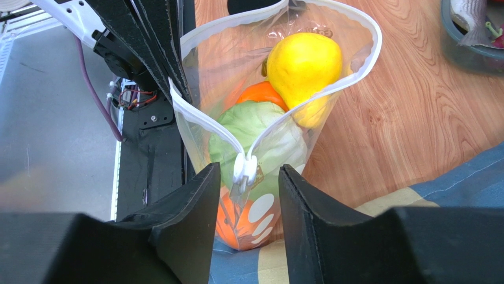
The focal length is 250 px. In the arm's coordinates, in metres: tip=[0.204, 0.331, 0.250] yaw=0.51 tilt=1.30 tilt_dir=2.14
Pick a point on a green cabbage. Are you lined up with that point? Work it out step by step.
Green cabbage: pixel (249, 116)
Spot straight below the gripper: (247, 170)
Gap right in the picture ≈ -0.010 m
Gap up in the picture ≈ 0.065 m
Picture right, in the arm's axes = (cos(yaw), sin(yaw)) = (cos(0.51), sin(0.51)) = (0.873, 0.488)
Picture up, in the arm's axes = (-sin(yaw), cos(yaw)) = (-0.488, 0.873)
Move = gap right × picture right + gap up × picture up = -0.010 × (0.873, 0.488) + 0.065 × (-0.488, 0.873) = (-0.040, 0.052) m
Goal = tip + move = (0.204, 0.331) + (-0.040, 0.052) = (0.164, 0.383) m
Length of the move = √((-0.040)² + 0.052²) = 0.066 m
Lined up (within 0.02 m)? 0.066 ≥ 0.02, so no
